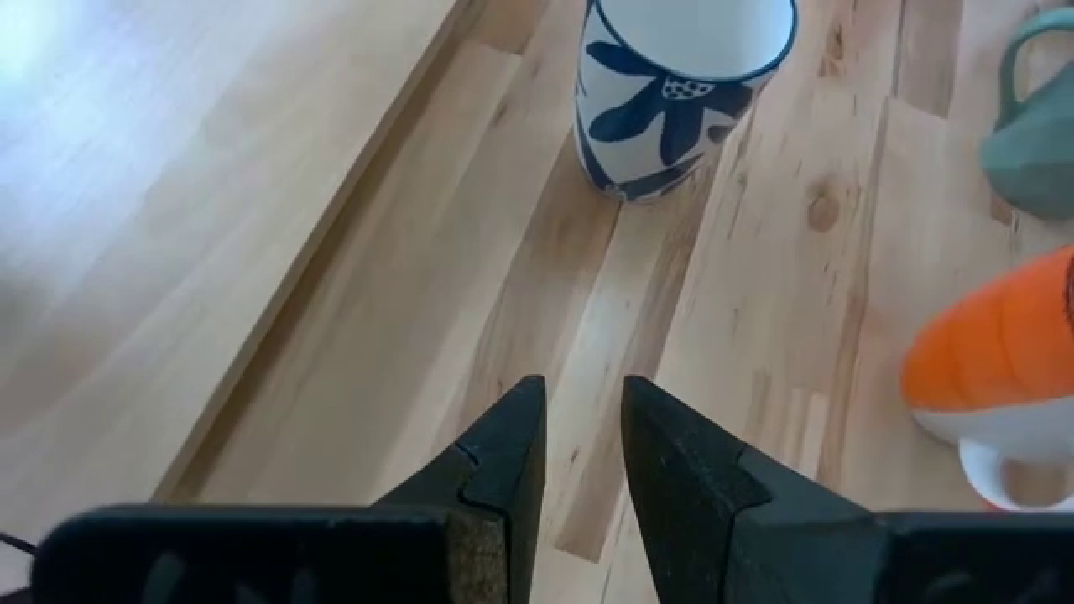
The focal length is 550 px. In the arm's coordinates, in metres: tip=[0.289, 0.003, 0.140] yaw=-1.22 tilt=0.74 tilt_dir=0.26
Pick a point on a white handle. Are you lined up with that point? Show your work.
White handle: pixel (982, 462)
Spot straight below the gripper: (535, 474)
Error right in the picture ≈ 0.191 m
Error up in the picture ≈ 0.003 m
Picture right, in the arm's axes = (cos(yaw), sin(yaw)) = (cos(-1.22), sin(-1.22)) = (0.344, -0.939)
Picture up, in the arm's axes = (-sin(yaw), cos(yaw)) = (0.939, 0.344)
Move = error right × picture right + error up × picture up = 0.191 × (0.344, -0.939) + 0.003 × (0.939, 0.344) = (0.069, -0.178) m
Goal = tip + move = (0.289, 0.003) + (0.069, -0.178) = (0.358, -0.175) m
Length of the move = √(0.069² + (-0.178)²) = 0.191 m
Lined up (within 0.02 m)? 0.191 ≥ 0.02, so no
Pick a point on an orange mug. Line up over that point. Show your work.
Orange mug: pixel (990, 358)
Spot straight below the gripper: (535, 474)
Error right in the picture ≈ 0.177 m
Error up in the picture ≈ 0.039 m
Picture right, in the arm's axes = (cos(yaw), sin(yaw)) = (cos(-1.22), sin(-1.22)) = (0.344, -0.939)
Picture up, in the arm's axes = (-sin(yaw), cos(yaw)) = (0.939, 0.344)
Move = error right × picture right + error up × picture up = 0.177 × (0.344, -0.939) + 0.039 × (0.939, 0.344) = (0.098, -0.153) m
Goal = tip + move = (0.289, 0.003) + (0.098, -0.153) = (0.387, -0.150) m
Length of the move = √(0.098² + (-0.153)²) = 0.182 m
Already lined up (within 0.02 m)? 0.182 ≥ 0.02, so no
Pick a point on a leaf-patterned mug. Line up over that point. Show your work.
Leaf-patterned mug: pixel (680, 59)
Spot straight below the gripper: (535, 474)
Error right in the picture ≈ 0.045 m
Error up in the picture ≈ 0.137 m
Picture right, in the arm's axes = (cos(yaw), sin(yaw)) = (cos(-1.22), sin(-1.22)) = (0.344, -0.939)
Picture up, in the arm's axes = (-sin(yaw), cos(yaw)) = (0.939, 0.344)
Move = error right × picture right + error up × picture up = 0.045 × (0.344, -0.939) + 0.137 × (0.939, 0.344) = (0.144, 0.005) m
Goal = tip + move = (0.289, 0.003) + (0.144, 0.005) = (0.433, 0.008) m
Length of the move = √(0.144² + 0.005²) = 0.144 m
Already lined up (within 0.02 m)? 0.144 ≥ 0.02, so no
